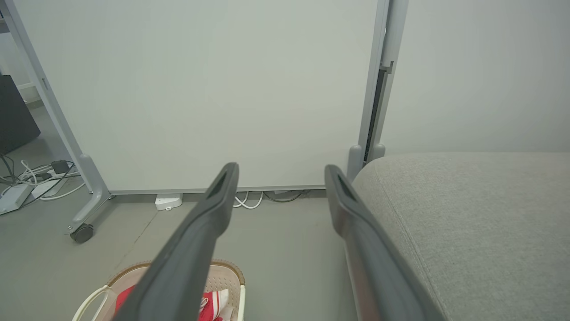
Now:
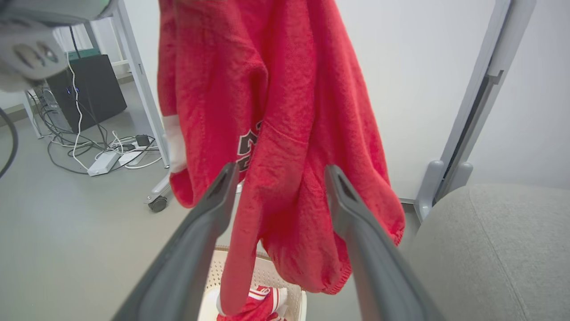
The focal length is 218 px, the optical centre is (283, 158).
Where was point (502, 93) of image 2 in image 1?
[395, 80]
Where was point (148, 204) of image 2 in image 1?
[70, 234]
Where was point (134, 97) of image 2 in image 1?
[47, 122]
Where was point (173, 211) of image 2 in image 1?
[103, 238]
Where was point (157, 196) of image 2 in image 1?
[80, 224]
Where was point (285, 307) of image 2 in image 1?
[230, 309]
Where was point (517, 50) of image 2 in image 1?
[401, 43]
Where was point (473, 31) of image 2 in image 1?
[363, 29]
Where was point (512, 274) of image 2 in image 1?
[405, 222]
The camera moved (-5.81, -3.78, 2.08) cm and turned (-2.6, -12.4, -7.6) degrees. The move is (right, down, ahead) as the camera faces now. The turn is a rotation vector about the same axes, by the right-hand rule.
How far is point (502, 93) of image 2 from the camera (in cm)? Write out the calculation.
Match in image 1: (395, 80)
Lens distortion: too large to triangulate
Depth by eye: about 50.3 cm
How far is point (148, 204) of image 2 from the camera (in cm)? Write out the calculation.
Match in image 1: (70, 234)
Lens distortion: too large to triangulate
Depth by eye: about 79.0 cm
